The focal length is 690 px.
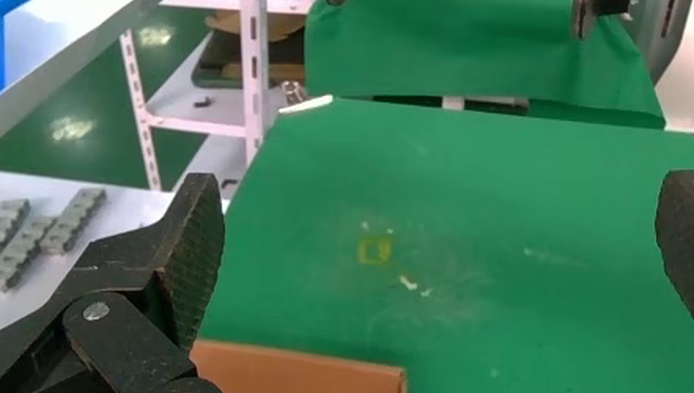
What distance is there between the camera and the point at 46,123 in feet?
7.691

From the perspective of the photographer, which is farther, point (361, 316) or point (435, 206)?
point (435, 206)

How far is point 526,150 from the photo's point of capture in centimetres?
83.9

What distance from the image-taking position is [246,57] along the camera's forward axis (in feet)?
2.633

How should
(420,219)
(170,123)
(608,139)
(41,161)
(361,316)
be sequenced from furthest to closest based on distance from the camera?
(41,161) → (170,123) → (608,139) → (420,219) → (361,316)

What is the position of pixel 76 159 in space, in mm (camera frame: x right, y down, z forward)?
(-843, -119, 2194)

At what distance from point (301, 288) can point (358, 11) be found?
86.1 cm

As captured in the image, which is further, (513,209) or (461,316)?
(513,209)

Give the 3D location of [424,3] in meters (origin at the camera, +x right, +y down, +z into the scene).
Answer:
(0.155, -0.386, 1.341)

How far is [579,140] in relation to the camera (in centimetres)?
86.2

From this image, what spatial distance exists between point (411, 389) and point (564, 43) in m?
0.983

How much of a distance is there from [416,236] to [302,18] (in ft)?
3.765

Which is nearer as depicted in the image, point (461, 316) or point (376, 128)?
point (461, 316)

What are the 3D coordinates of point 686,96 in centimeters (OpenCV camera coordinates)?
(95.0, -27.8, 183.7)

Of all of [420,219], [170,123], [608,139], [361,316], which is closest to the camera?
[361,316]

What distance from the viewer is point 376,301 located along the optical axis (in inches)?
24.97

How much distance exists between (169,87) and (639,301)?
1465mm

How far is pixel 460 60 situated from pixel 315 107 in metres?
0.589

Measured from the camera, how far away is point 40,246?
2.779ft

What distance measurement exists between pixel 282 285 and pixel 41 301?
0.311 meters

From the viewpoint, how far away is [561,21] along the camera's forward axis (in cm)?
131.6

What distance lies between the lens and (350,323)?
614 mm

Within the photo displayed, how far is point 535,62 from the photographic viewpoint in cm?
136.6
